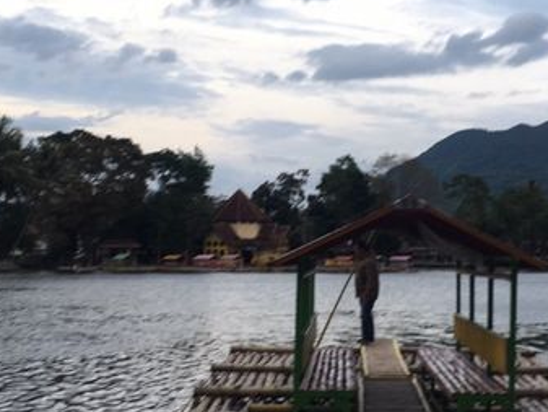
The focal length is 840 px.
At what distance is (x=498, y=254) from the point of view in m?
12.7

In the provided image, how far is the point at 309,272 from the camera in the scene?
14.0 meters

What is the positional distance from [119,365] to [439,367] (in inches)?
556

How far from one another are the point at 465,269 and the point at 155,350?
48.0 feet

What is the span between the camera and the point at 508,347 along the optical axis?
12.2m

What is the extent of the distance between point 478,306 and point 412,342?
105ft

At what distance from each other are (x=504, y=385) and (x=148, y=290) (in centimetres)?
5666

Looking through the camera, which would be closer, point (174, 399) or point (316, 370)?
point (316, 370)

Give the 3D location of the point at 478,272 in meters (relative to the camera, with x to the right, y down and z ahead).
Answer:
(4.48, 1.46, 17.98)

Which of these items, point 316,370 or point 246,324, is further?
point 246,324

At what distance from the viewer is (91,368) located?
88.4ft

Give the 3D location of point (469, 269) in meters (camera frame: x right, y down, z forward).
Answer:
(4.78, 1.56, 20.17)

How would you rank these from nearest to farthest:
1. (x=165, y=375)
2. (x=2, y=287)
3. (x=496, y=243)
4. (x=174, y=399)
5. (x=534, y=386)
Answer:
1. (x=496, y=243)
2. (x=534, y=386)
3. (x=174, y=399)
4. (x=165, y=375)
5. (x=2, y=287)

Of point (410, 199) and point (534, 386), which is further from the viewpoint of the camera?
point (534, 386)

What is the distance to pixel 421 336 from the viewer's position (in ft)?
121

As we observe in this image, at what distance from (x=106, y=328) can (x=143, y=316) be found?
6504 millimetres

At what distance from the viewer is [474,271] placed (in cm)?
1865

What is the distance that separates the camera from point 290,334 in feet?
125

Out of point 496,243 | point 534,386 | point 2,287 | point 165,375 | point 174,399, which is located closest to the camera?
point 496,243

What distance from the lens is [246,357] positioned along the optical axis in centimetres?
2241

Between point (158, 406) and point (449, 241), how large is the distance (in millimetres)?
9861

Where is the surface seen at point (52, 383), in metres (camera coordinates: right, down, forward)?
(-6.22, 5.03, 24.00)

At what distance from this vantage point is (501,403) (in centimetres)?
1179
